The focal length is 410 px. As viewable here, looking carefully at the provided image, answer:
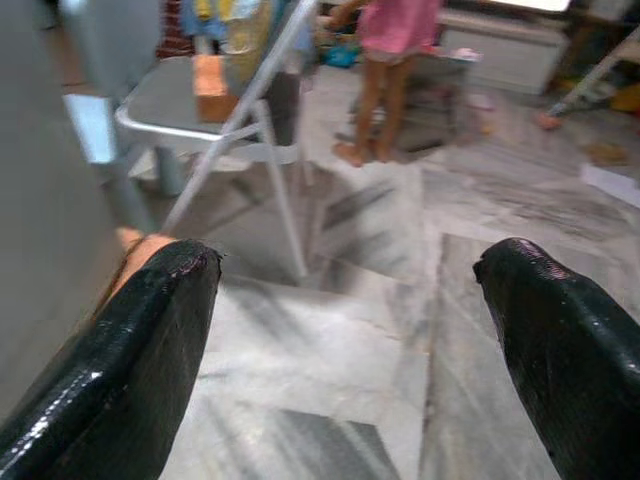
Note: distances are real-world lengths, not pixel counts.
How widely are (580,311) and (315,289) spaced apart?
1019 millimetres

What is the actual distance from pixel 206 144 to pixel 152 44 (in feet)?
1.121

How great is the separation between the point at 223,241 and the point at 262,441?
557mm

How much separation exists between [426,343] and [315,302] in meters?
0.290

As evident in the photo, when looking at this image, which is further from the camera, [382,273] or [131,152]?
[382,273]

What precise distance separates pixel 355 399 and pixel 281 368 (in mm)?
174

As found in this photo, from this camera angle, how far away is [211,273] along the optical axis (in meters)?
0.097

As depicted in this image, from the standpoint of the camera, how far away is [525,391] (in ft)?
0.282

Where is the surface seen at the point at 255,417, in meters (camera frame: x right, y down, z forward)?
(-0.131, 0.370, 0.832)

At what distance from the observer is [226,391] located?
2.826 feet

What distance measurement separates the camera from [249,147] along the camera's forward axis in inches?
32.03

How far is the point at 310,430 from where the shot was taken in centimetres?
82.7

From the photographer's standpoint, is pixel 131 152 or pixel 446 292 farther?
pixel 446 292

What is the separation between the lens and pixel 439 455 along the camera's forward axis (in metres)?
0.818

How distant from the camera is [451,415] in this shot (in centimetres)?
87.6

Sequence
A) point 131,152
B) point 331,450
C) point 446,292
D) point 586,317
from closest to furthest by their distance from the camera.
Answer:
point 586,317, point 331,450, point 131,152, point 446,292

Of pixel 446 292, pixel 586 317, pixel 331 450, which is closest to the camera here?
pixel 586 317

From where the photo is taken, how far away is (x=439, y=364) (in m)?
0.957

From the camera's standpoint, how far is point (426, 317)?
1050 mm

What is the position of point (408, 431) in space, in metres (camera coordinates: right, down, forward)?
(0.184, 0.405, 0.844)

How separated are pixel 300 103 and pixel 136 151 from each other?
1.329 ft

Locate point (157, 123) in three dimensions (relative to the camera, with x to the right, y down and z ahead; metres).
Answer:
(-0.326, -0.226, 0.821)

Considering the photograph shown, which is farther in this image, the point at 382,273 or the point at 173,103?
the point at 382,273
